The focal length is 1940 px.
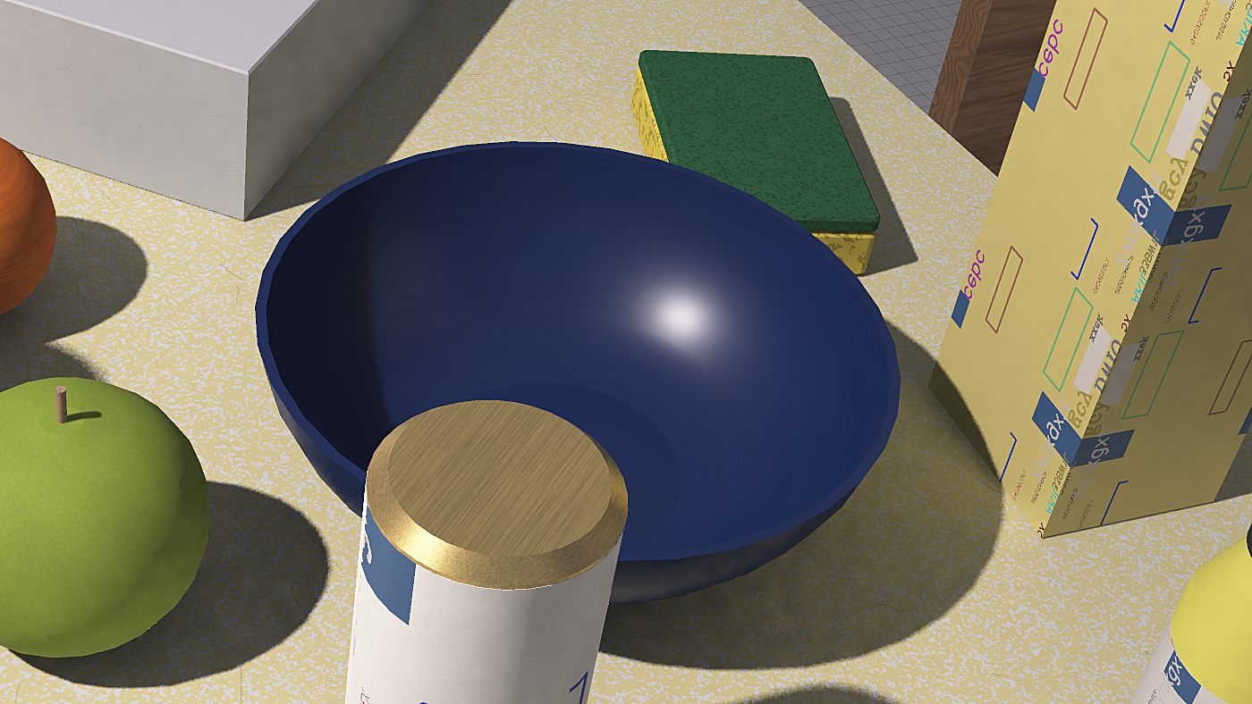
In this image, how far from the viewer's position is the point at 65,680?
501 mm

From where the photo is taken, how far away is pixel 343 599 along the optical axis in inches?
21.10

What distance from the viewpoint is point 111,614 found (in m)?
0.477

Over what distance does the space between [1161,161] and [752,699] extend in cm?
18.3

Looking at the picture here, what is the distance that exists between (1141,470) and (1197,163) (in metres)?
0.121

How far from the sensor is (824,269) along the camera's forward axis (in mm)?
596

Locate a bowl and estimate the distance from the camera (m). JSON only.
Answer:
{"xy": [593, 336], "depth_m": 0.624}

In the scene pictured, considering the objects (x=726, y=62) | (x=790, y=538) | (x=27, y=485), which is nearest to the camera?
(x=27, y=485)

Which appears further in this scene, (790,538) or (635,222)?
(635,222)

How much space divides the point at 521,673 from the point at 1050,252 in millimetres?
252

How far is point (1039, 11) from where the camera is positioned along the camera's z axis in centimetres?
186.7

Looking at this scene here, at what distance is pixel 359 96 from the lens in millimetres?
728

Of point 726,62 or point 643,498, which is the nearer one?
point 643,498

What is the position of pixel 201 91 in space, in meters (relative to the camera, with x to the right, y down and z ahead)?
(-0.138, -0.085, 0.631)

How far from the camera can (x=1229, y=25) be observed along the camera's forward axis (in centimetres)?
49.0

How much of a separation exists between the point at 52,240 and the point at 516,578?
0.909 ft

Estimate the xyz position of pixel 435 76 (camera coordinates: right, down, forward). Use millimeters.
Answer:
(-73, -106, 747)

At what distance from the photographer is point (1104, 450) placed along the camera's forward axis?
0.580 metres
